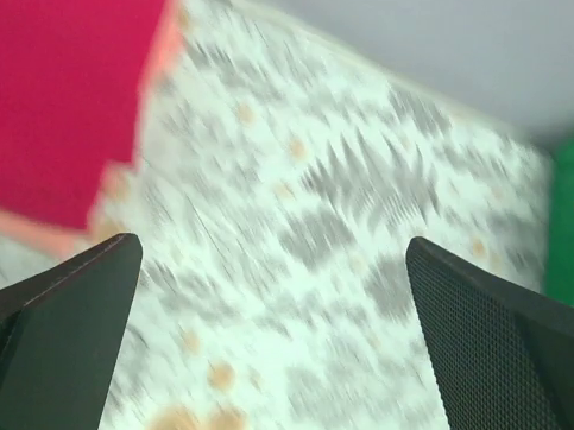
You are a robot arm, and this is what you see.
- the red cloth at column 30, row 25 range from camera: 34 cm
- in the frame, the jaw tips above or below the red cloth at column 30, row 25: below
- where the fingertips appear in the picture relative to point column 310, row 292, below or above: above
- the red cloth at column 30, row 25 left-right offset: left: 18 cm
